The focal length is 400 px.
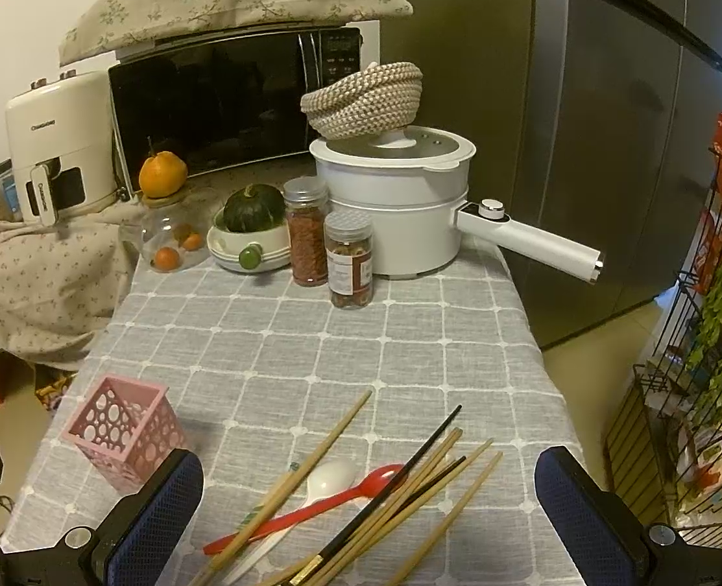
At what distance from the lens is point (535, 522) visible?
0.884 feet

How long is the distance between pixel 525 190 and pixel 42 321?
0.943 meters

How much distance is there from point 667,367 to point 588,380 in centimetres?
36.6

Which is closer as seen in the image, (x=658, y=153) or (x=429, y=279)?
(x=429, y=279)

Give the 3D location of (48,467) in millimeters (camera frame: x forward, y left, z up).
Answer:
(308, 348, -179)

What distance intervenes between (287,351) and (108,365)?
0.798 feet

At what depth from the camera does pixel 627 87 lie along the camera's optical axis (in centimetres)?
52.3

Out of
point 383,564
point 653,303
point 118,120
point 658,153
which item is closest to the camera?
point 383,564

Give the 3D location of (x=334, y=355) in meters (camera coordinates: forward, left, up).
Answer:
(0.454, 0.031, -0.071)

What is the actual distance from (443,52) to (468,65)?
0.301 ft

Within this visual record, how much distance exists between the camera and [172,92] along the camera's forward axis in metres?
0.556

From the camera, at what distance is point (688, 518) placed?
0.311m

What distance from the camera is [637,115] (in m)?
0.568

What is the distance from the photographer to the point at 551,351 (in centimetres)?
87.8

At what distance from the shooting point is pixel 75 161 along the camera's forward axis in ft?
1.916

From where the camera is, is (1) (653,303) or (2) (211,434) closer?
(2) (211,434)

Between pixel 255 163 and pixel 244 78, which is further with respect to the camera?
pixel 255 163

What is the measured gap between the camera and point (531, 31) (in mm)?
485

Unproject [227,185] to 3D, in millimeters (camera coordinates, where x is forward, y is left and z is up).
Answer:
(704, 249, 207)

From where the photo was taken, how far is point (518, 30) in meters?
0.508

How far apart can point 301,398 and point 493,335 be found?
24.2cm

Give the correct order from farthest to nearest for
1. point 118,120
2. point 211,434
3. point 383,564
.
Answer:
point 118,120 → point 211,434 → point 383,564

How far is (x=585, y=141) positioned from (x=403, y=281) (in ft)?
1.286
